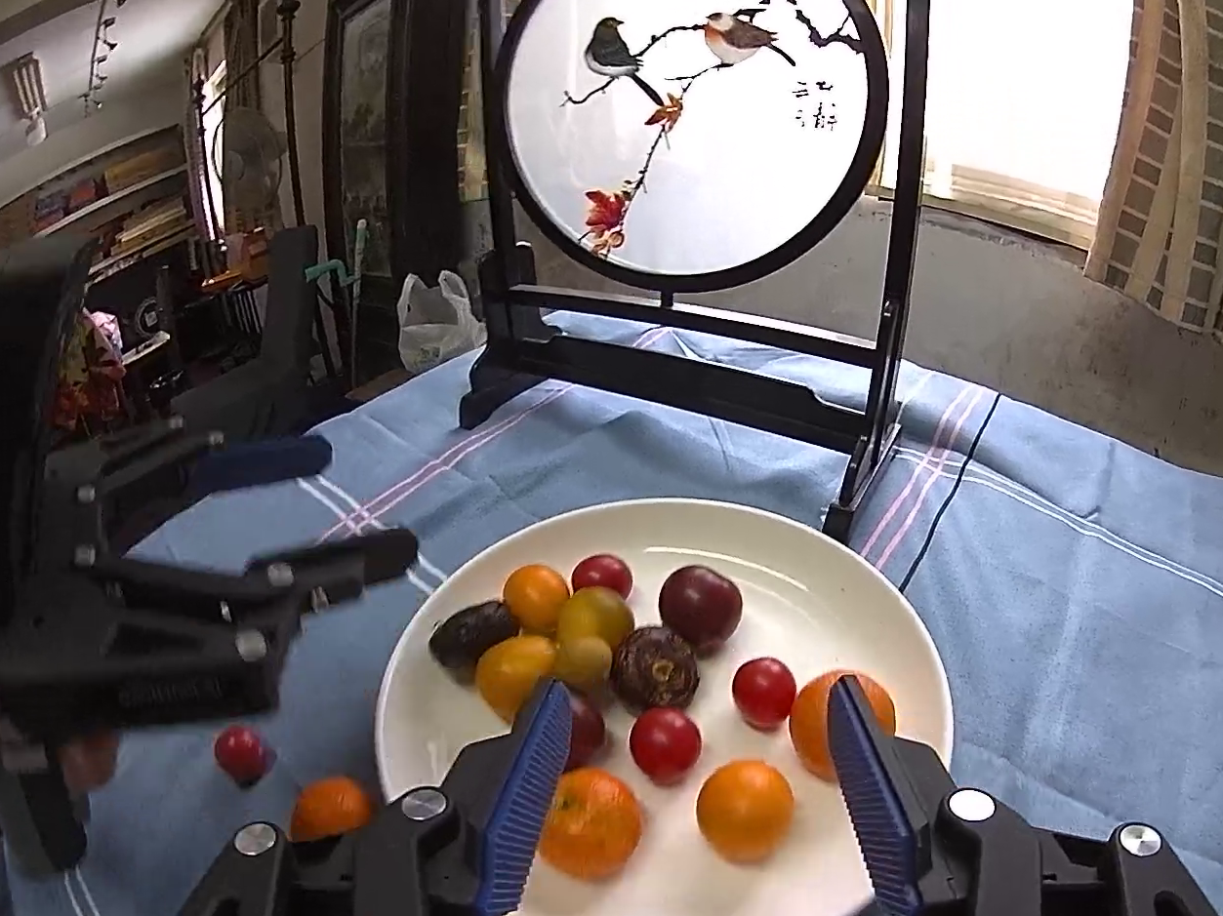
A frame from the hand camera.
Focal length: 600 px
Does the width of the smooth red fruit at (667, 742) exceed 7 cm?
no
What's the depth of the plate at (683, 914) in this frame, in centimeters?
19.4 cm
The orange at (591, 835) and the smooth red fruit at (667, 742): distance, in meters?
0.052 m
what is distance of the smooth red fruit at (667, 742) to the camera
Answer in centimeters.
23.2 cm
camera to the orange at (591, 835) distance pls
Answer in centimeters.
19.3 cm
